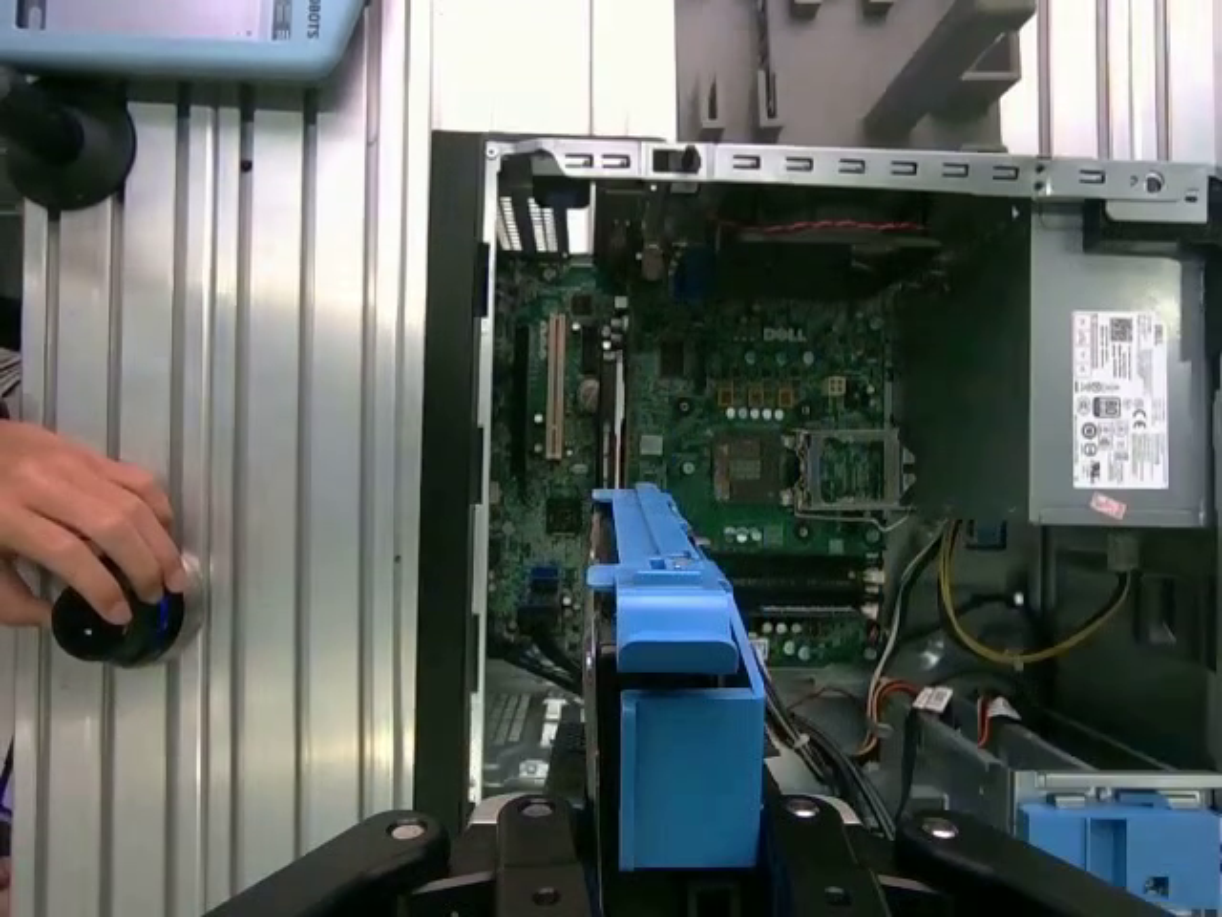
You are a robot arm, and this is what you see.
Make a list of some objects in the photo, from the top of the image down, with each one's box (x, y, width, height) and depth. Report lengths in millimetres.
green motherboard: [489, 258, 410, 409], 464 mm
blue drive bracket: [586, 483, 180, 388], 111 mm
blue drive bracket: [1016, 791, 206, 122], 311 mm

